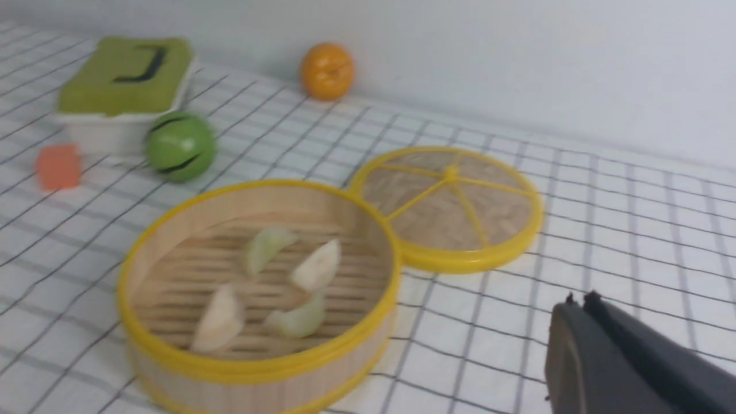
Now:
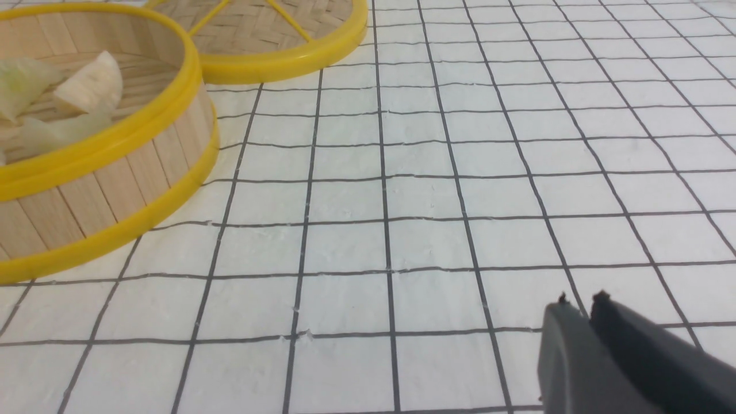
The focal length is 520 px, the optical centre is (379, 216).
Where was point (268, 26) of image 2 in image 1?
[454, 225]
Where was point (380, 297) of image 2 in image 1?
out of view
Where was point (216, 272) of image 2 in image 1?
out of view
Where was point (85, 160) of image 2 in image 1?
[306, 363]
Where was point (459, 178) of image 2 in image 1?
out of view
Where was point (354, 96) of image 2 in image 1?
[509, 311]
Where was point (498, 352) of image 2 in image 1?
out of view
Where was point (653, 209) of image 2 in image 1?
out of view
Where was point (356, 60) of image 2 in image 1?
[518, 270]
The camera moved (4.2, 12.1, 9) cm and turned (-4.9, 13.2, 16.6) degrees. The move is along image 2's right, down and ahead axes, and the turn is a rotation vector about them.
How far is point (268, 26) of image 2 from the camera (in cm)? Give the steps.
Same point in image 1: (454, 225)
Lens distortion: small
Without the rotation = (454, 225) rotated by (4.9, -13.2, -16.6) degrees = (328, 177)
Parallax in y = 177 − 26 = 151 px
Pixels from centre = 177 − 216 = -39 px
Depth = (focal length × move down − pixels from centre × move ahead) / parallax = (520 × 12.1 − (-39) × 9) / 151 = (6292 − (-351)) / 151 = 6643 / 151 = 44.0 cm
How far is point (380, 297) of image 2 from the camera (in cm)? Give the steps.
Same point in image 1: out of view, so can't triangulate
Depth ≈ 26.8 cm
